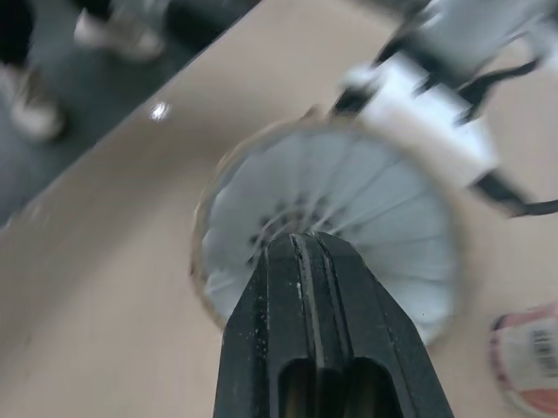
Which is nearer to the camera, would you say: the spot at (220, 62) or the spot at (300, 174)?
Answer: the spot at (300, 174)
More than 9in between the camera and the spot at (396, 275)?
Answer: no
Is the spot at (466, 110) more remote from the camera than the spot at (425, 238)?
Answer: yes
